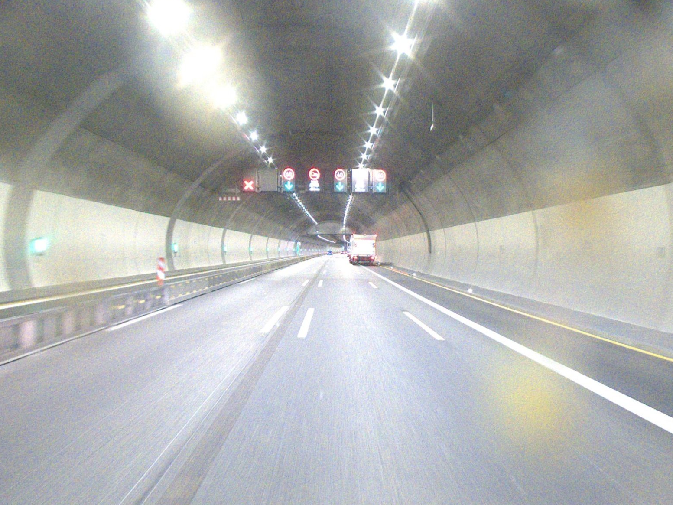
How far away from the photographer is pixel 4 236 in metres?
20.7

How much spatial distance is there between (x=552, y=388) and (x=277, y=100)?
1014 inches

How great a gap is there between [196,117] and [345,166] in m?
26.2

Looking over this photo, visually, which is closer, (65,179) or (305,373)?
(305,373)

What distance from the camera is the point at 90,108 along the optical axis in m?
21.8

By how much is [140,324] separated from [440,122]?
56.5 ft

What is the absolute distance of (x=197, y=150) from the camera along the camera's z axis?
35.2 metres

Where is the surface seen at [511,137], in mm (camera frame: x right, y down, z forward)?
(5656, -3553, 22528)

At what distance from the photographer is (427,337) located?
13.1 meters

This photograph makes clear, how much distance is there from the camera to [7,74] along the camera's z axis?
16.7m

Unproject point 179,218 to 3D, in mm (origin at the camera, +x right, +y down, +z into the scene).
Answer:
(-9449, -1963, 42342)

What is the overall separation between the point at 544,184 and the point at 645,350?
11.1 meters

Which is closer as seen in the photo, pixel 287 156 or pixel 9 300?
pixel 9 300

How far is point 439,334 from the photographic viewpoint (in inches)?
533

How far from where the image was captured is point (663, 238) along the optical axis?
15.2 m

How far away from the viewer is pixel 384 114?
105 ft

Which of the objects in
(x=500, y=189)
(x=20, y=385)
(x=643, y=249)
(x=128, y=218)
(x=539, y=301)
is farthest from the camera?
(x=128, y=218)

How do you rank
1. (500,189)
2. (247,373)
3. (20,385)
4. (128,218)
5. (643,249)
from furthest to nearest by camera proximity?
(128,218), (500,189), (643,249), (247,373), (20,385)

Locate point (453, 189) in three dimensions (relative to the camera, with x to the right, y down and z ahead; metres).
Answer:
(5.99, -3.10, 35.72)

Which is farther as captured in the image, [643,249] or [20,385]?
[643,249]

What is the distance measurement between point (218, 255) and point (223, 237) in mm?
2826

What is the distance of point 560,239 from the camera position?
22193mm

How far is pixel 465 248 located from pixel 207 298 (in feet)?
64.5
